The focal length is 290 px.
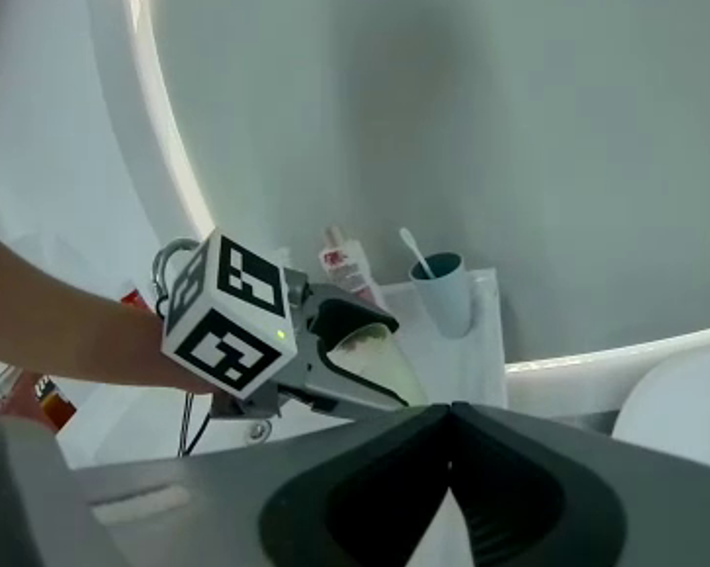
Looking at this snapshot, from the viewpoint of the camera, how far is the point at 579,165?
0.404 m

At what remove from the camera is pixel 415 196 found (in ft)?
1.887

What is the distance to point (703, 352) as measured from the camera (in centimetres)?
29.7

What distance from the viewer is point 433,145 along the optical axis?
1.662ft

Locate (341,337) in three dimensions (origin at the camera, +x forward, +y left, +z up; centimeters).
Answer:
(31.8, 1.5, -5.6)

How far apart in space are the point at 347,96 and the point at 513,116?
1.047 ft

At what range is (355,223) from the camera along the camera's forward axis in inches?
26.22

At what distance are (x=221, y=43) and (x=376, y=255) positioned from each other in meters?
0.606

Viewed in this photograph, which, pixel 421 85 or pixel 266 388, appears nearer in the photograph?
pixel 266 388

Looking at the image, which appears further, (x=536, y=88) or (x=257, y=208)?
(x=257, y=208)

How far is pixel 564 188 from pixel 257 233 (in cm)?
74.0

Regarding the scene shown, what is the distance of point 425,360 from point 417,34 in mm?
556

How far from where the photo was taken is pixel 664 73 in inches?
9.67

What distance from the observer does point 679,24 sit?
0.183m

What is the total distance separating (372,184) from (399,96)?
185mm

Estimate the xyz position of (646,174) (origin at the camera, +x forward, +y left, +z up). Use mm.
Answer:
(350, -529, 202)

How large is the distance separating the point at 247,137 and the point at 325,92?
22.9 cm

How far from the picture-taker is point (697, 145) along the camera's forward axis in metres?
0.269

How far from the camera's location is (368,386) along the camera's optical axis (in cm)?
23.6

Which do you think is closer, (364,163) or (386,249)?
(364,163)

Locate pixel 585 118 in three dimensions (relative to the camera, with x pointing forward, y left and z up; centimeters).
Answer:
(35.9, -38.4, 29.3)
